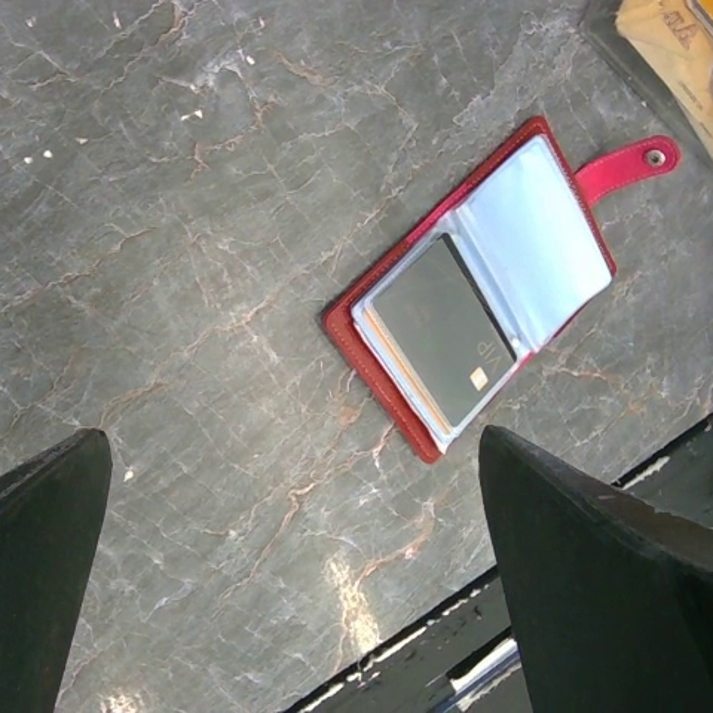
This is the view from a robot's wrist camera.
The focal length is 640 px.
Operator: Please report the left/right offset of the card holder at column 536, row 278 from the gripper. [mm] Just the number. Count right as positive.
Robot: 127
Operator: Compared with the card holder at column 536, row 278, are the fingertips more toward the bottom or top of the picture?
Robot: bottom
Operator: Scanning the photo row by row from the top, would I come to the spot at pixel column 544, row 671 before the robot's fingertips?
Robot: no
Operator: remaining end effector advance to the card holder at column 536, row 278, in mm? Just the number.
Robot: 164
